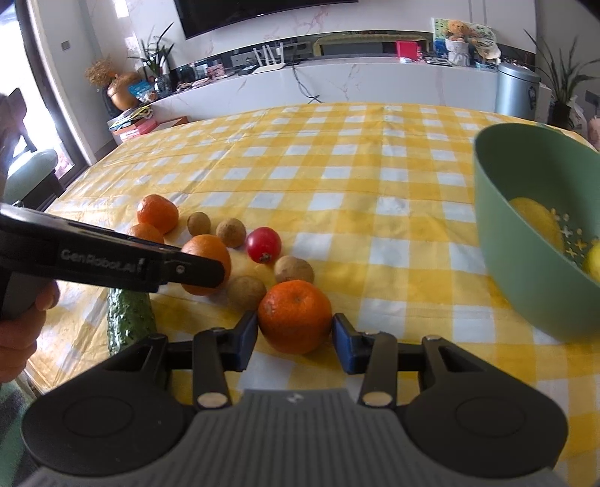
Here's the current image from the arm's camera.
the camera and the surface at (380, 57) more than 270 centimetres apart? no
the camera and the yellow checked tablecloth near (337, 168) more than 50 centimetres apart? no
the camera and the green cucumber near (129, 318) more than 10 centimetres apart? yes
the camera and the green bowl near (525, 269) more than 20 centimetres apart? no
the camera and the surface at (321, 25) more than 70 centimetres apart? yes
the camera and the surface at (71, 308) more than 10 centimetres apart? yes
